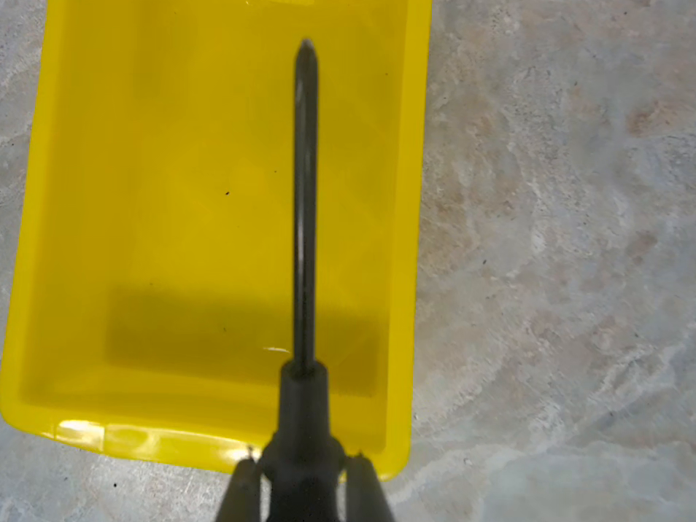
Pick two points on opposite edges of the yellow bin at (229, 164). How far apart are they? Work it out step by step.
True span ≈ 17.8 cm
Edges: (29, 154), (420, 174)
Span in pixels = √((420 - 29)² + (174 - 154)²) = 392 px
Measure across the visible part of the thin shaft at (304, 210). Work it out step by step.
True span ≈ 6.3 cm
Edges: (302, 373), (307, 39)
Span in pixels = √((307 - 302)² + (373 - 39)²) = 334 px
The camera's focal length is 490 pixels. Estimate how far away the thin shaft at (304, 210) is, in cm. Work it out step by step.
Distance = focal length · true span / span in pixels = 490 · 6.3 / 334 = 9.2 cm
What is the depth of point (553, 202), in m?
0.266
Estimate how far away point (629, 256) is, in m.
0.259
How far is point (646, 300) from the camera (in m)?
0.256
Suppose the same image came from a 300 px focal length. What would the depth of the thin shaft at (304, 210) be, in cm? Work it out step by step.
Distance = focal length · true span / span in pixels = 300 · 6.3 / 334 = 5.7 cm
